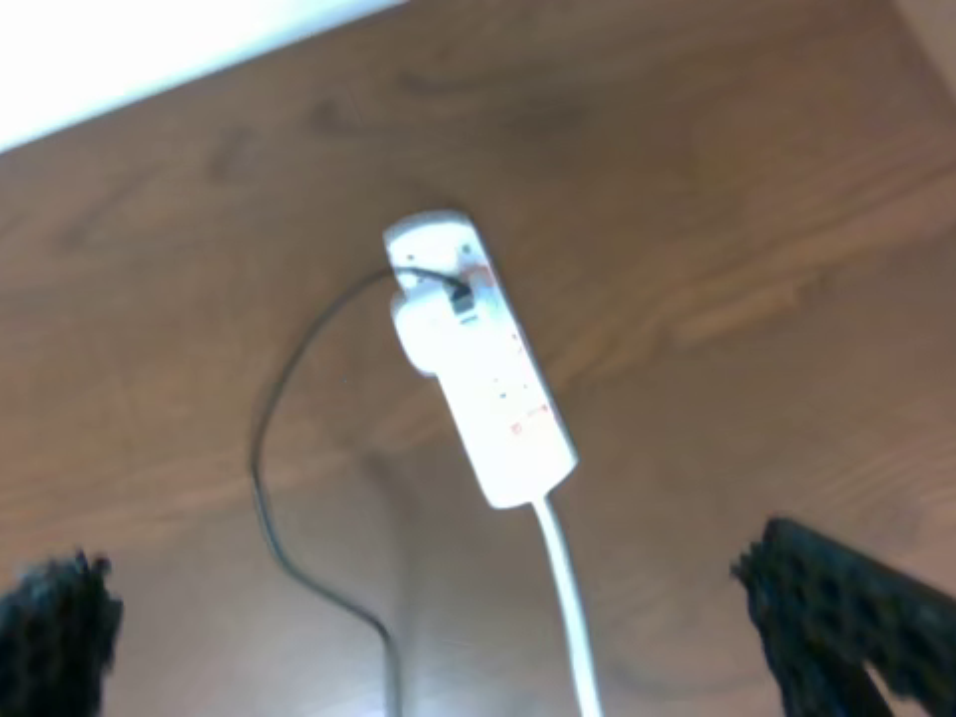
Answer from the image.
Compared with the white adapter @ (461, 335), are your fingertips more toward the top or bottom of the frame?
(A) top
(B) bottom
(B)
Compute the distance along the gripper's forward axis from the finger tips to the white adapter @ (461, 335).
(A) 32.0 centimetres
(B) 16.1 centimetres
(A)
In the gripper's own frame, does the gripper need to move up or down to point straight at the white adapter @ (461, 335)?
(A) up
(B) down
(B)
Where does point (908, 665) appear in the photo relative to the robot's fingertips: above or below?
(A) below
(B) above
(A)
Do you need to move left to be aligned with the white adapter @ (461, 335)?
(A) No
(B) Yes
(A)
